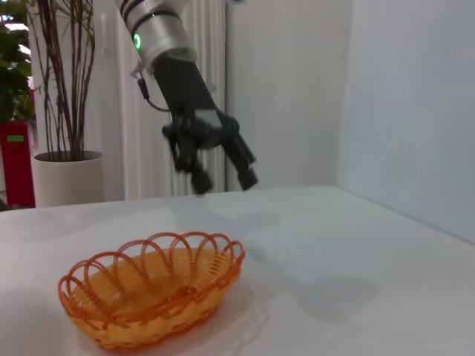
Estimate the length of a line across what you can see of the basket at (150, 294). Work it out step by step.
True size ≈ 16.2 cm
Edges: (70, 320), (244, 253)
Apparent size = sqrt((244 - 70)^2 + (320 - 253)^2) = 186 px
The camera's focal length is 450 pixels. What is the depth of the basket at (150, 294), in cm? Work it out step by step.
Distance from the camera = focal length * true size / apparent size = 450 * 16.2 / 186 = 39.2 cm
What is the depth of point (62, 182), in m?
1.831
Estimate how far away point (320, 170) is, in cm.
120.3
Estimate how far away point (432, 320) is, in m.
0.387
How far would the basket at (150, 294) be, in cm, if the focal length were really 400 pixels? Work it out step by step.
Distance from the camera = focal length * true size / apparent size = 400 * 16.2 / 186 = 34.8 cm
